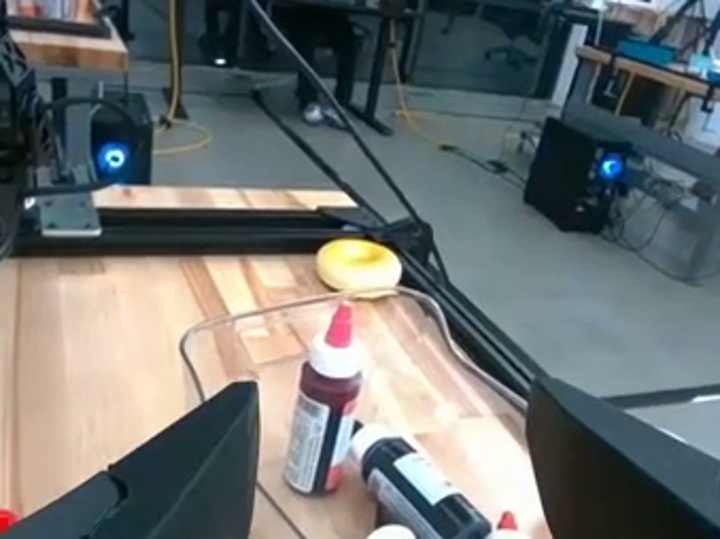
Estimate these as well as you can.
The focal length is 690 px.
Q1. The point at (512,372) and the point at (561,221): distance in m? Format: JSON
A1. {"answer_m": 3.25}

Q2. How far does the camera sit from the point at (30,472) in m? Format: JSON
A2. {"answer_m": 0.38}

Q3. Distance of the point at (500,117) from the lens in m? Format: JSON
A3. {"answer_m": 5.50}

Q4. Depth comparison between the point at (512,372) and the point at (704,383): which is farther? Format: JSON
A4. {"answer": "point at (704,383)"}

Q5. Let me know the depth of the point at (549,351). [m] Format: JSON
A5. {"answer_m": 2.48}

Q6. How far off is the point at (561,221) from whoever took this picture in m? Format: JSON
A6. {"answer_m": 3.65}

